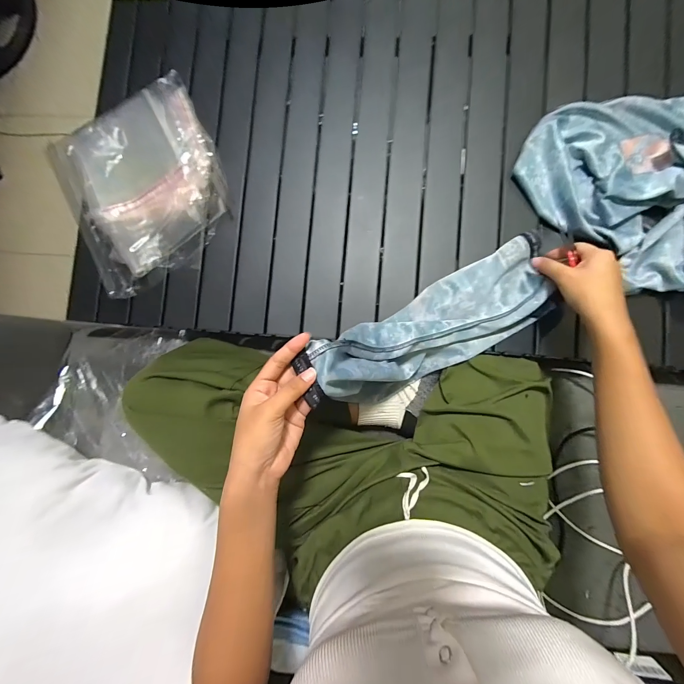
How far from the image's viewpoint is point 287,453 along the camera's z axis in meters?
0.279

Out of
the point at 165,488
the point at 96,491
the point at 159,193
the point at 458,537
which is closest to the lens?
the point at 458,537

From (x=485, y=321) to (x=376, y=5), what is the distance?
0.560 meters

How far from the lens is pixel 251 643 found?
0.865ft

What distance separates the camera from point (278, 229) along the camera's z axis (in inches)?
18.67

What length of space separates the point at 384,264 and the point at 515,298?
198 millimetres

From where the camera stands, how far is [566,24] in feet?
1.508

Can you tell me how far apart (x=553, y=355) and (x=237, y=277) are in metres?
0.497

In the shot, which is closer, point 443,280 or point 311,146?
point 443,280

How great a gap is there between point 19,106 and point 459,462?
5.695 ft

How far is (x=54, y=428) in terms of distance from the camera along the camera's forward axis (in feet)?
1.634

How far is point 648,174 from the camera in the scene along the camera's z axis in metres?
0.417

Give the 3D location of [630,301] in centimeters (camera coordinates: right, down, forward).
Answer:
(43.6, -6.2, 43.7)

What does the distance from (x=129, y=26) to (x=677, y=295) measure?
100.2cm

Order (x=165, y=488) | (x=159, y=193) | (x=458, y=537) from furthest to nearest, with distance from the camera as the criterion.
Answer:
(x=159, y=193) → (x=165, y=488) → (x=458, y=537)

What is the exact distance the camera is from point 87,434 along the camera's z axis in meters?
0.510

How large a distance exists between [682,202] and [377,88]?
0.472 metres

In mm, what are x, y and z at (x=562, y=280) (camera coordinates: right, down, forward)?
(275, -77, 361)

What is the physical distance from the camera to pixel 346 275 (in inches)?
18.12

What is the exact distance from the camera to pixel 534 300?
0.401 metres

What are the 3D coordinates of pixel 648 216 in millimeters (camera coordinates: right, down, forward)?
(436, -179, 411)

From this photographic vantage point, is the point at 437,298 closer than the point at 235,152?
Yes

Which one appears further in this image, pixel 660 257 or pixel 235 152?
pixel 235 152
